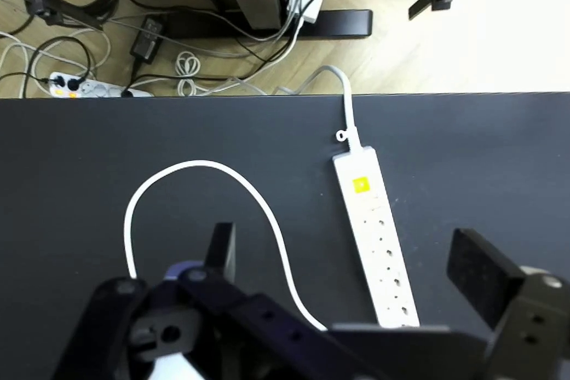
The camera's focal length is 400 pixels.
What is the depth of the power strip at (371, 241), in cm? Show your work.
Real size: about 5.2 cm
Edges: (357, 246), (396, 235)
Apparent size = sqrt((396 - 357)^2 + (246 - 235)^2) = 41 px
Depth = focal length * real size / apparent size = 400 * 5.2 / 41 = 50.7 cm
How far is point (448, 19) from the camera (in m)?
1.190
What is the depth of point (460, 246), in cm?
15.4
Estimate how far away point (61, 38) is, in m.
1.268
